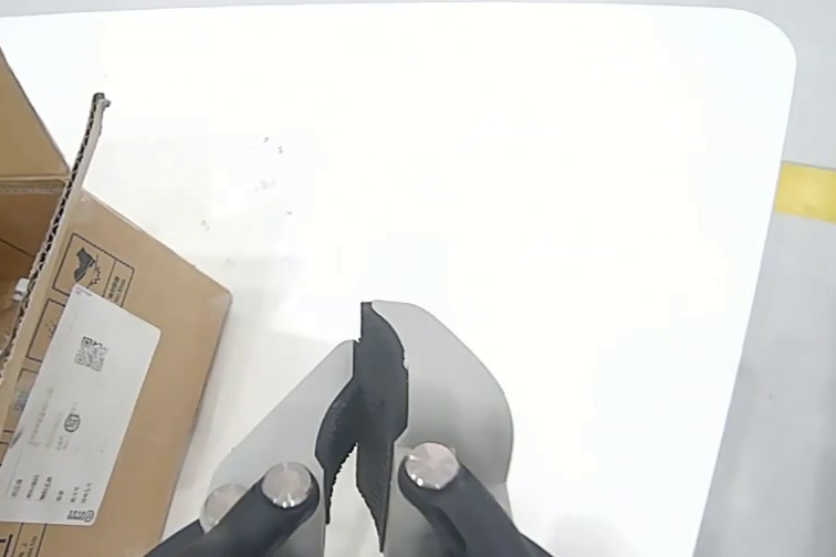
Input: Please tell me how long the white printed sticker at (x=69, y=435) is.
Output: 12.6 centimetres
